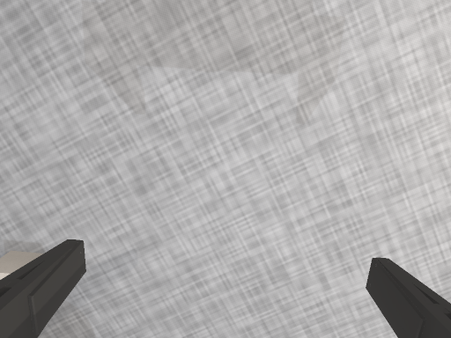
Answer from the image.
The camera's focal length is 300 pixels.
Tell me whether the point at x=327, y=263 or the point at x=304, y=203 is closer to the end effector's fingertips. -> point at x=304, y=203
Along the approach direction, how far is the point at x=373, y=118 past the fingertips? In inches, please. -> 5.0
Tell me the sideways offset of the point at x=373, y=118 relative to the end effector. In inches, please. Count right as positive. -> 4.1
